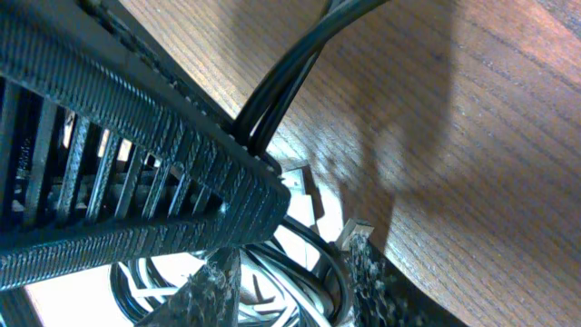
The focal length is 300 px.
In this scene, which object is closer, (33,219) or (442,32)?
(33,219)

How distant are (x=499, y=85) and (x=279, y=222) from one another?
0.293 feet

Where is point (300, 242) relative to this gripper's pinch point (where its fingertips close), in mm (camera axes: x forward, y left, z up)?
(41, -6, -2)

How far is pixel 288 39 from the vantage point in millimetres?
134

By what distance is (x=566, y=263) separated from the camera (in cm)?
9.5

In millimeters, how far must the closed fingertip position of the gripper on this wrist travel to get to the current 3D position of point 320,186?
47

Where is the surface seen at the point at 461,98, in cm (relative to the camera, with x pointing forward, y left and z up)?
(10.5, -6.2, 2.3)

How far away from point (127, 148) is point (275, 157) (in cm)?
9.0

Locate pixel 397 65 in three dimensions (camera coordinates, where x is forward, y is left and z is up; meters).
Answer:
(0.114, -0.042, 0.037)

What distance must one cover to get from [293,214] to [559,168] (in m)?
0.098

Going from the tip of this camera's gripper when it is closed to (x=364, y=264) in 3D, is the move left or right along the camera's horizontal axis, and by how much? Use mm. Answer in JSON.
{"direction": "right", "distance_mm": 23}

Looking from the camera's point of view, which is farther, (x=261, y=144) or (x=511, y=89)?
(x=511, y=89)

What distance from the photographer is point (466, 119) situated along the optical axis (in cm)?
10.4

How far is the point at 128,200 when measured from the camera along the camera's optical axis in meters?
0.056

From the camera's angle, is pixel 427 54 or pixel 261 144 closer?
pixel 261 144

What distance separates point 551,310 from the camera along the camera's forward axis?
9.7 centimetres

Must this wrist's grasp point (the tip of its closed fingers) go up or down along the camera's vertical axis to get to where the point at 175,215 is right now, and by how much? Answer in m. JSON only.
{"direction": "up", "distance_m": 0.024}

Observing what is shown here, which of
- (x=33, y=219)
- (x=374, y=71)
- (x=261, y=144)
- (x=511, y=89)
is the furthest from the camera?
(x=374, y=71)

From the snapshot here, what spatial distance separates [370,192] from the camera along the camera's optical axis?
0.400 feet

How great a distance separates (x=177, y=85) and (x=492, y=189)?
4.19 inches

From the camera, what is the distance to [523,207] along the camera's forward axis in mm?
99

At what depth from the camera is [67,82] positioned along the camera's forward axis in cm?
4.0

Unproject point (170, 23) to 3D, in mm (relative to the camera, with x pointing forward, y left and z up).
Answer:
(168, 67, 80)

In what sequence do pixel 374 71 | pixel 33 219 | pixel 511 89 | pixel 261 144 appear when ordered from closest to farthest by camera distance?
pixel 33 219 < pixel 261 144 < pixel 511 89 < pixel 374 71

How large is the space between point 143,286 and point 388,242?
0.399 ft

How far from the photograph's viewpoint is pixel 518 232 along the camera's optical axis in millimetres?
100

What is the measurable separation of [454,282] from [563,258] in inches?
1.33
